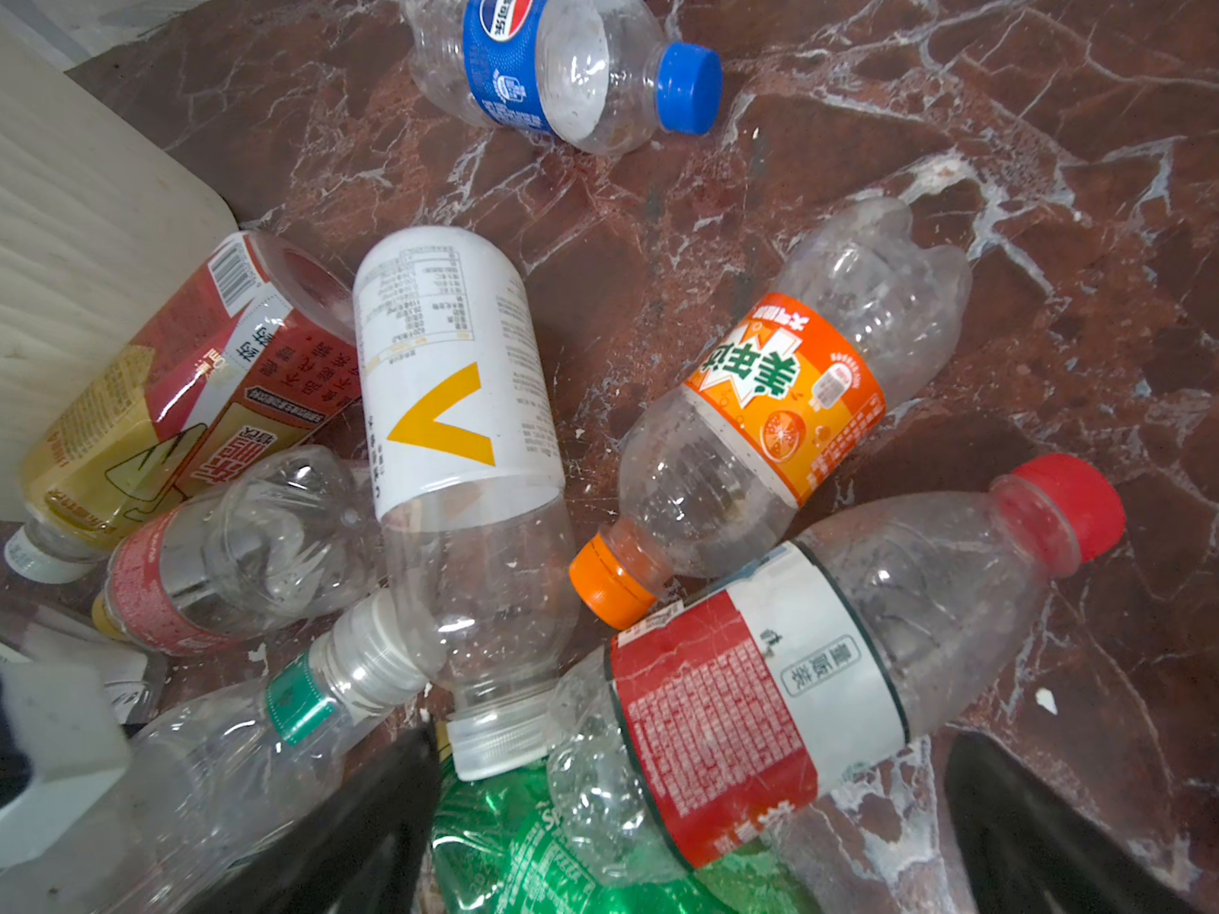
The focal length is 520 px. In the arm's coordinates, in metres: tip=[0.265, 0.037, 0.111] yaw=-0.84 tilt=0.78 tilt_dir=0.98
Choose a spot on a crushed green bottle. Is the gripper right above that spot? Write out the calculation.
Crushed green bottle: at (503, 861)
Where the gripper would land: (715, 719)
Error right in the picture ≈ -0.072 m
Error up in the picture ≈ -0.044 m
Picture right, in the arm's axes = (cos(yaw), sin(yaw)) = (cos(-0.84), sin(-0.84)) = (0.667, -0.745)
Picture up, in the arm's axes = (-sin(yaw), cos(yaw)) = (0.745, 0.667)
Move = error right × picture right + error up × picture up = -0.072 × (0.667, -0.745) + (-0.044) × (0.745, 0.667) = (-0.081, 0.024) m
Goal = tip + move = (0.265, 0.037) + (-0.081, 0.024) = (0.184, 0.061) m
Distance to move = √((-0.081)² + 0.024²) = 0.084 m
Lined up (within 0.02 m)? 0.084 ≥ 0.02, so no
